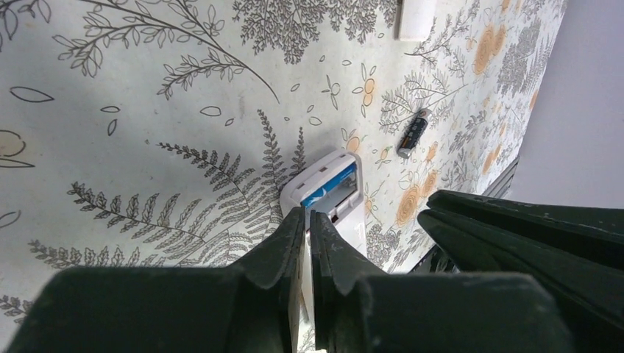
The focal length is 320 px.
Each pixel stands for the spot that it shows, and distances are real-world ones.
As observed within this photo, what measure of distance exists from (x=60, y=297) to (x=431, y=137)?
28.9cm

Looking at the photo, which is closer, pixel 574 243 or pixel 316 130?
pixel 574 243

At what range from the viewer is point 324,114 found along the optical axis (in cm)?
16.8

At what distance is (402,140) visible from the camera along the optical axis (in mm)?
244

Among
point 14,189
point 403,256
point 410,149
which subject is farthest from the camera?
point 403,256

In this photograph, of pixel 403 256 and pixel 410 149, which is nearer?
pixel 410 149

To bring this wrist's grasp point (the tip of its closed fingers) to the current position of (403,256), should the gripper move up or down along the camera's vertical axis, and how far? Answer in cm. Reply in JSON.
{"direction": "down", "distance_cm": 6.3}

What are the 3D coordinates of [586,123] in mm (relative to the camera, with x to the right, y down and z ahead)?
(505, -103, 578)

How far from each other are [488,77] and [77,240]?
1.284 feet

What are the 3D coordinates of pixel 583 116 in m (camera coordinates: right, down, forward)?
(0.498, -0.117, 0.578)

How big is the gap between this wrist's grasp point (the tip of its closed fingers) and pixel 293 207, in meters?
0.011

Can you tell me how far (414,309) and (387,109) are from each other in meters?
0.195

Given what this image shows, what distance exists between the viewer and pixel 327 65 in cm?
15.7

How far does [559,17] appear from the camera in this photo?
1.699 feet

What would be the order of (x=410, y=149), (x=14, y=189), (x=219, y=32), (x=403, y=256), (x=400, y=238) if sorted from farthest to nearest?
(x=403, y=256) → (x=400, y=238) → (x=410, y=149) → (x=219, y=32) → (x=14, y=189)

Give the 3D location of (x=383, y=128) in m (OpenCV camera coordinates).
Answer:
(0.047, -0.035, 0.216)

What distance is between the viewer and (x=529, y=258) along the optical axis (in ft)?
0.371

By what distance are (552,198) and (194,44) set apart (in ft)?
2.563

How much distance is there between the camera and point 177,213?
0.123 m

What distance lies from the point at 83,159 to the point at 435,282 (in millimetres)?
103

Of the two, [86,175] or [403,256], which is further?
[403,256]

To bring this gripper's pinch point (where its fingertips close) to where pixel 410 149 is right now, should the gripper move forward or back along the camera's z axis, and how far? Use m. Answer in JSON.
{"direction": "forward", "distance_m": 0.091}

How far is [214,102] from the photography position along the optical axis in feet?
0.391

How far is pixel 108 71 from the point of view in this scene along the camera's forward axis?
91mm

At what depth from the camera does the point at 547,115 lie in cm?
61.4

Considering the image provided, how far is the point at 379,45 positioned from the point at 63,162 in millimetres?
161

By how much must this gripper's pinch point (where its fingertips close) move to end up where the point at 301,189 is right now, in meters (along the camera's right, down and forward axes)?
(-0.004, -0.014, 0.007)
